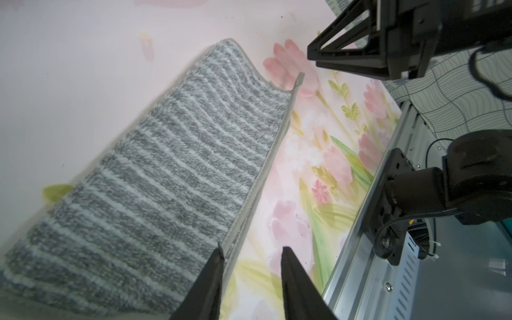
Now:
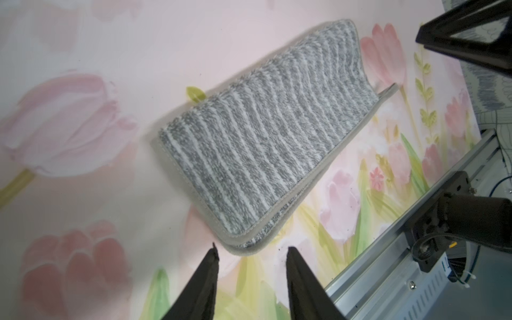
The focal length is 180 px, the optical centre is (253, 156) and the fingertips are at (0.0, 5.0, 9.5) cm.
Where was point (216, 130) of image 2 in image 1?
[89, 228]
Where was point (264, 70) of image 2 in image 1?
[141, 127]
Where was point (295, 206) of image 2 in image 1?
[234, 259]
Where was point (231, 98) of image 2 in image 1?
[101, 180]
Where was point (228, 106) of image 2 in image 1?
[99, 192]
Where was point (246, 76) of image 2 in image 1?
[119, 144]
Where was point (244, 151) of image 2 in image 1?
[145, 230]
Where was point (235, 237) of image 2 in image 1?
out of view
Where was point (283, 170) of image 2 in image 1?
[205, 225]
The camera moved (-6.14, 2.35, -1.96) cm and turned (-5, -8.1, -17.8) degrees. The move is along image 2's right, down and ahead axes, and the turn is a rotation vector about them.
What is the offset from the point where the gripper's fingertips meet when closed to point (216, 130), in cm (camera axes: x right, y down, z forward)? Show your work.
Same point in image 1: (89, 228)
Lens distortion: small
Without the rotation = (89, 228) rotated by (5, 8.1, 17.8) degrees = (123, 161)
Disparity in x = 123 - 216 = -93 px
Pixels from centre = 123 - 253 = -130 px
Depth = (focal length * move right - pixels from centre * move ahead) / disparity = (180 * (-6.14) - (-130) * (-1.96)) / (-93) = (-1105.2 - 254.8) / (-93) = -1360 / (-93) = 14.6 cm
Right of the camera = (x - centre x) * depth / focal length = (216 - 253) * 14.6 / 180 = -3.0 cm
Down from the camera = (y - centre y) * depth / focal length = (130 - 156) * 14.6 / 180 = -2.1 cm
From the fingertips = (right, down, depth) - fingertips = (-3.0, -2.1, 14.6) - (0.0, 5.0, 9.5) = (-3.0, -7.1, 5.1) cm
Is that point where the fingertips would close? no
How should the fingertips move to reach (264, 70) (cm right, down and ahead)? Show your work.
Same point in image 1: (141, 127)
Lens distortion: small
Without the rotation = (141, 127) rotated by (5, 8.1, 17.8) degrees = (187, 86)
Disparity in x = 187 - 264 = -77 px
Pixels from centre = 187 - 253 = -66 px
Depth = (focal length * move right - pixels from centre * move ahead) / disparity = (180 * (-6.14) - (-66) * (-1.96)) / (-77) = (-1105.2 - 129.36) / (-77) = -1234.56 / (-77) = 16.0 cm
Right of the camera ~ 1.0 cm
Down from the camera ~ -7.3 cm
From the fingertips = (right, down, depth) - fingertips = (1.0, -7.3, 16.0) - (0.0, 5.0, 9.5) = (1.0, -12.3, 6.5) cm
Is that point where the fingertips would close? no
